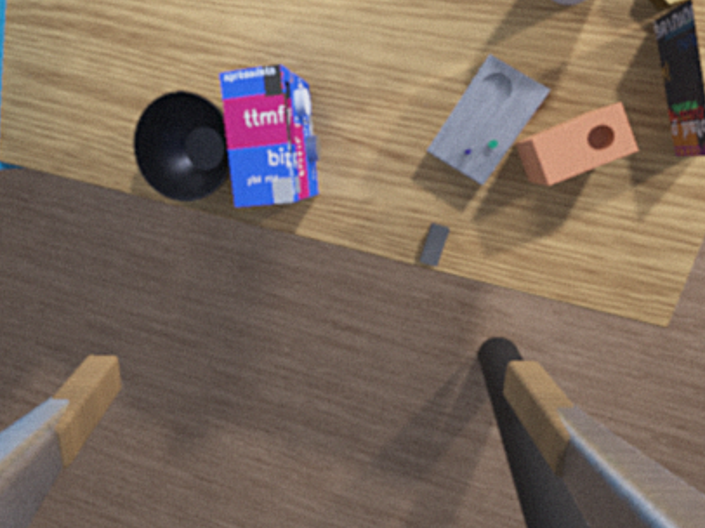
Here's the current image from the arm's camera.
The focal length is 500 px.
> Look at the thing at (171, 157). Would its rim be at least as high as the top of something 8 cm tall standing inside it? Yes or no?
no
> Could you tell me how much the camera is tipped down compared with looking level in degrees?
~76 deg
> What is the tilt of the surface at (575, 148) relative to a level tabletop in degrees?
~0 deg
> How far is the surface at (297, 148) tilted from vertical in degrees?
~2 deg
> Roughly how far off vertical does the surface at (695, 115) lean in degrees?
~0 deg
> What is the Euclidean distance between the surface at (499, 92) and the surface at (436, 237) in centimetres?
~14 cm
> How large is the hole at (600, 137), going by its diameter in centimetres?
~2 cm
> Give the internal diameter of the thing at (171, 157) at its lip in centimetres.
~11 cm
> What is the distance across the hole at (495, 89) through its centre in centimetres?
~3 cm
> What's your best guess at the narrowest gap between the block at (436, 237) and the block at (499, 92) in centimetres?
~5 cm
